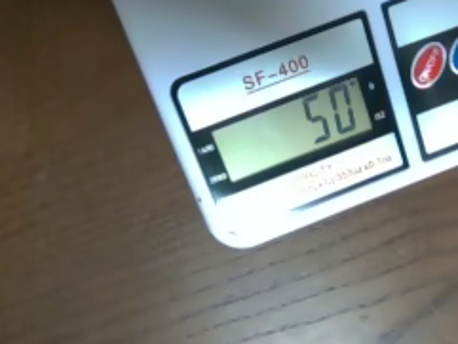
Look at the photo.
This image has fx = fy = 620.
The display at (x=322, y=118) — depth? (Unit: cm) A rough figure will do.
21 cm or so.
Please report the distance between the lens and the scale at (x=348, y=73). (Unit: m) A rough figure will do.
Roughly 0.20 m from the viewpoint.
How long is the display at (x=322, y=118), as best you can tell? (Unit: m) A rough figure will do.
Probably 0.05 m.
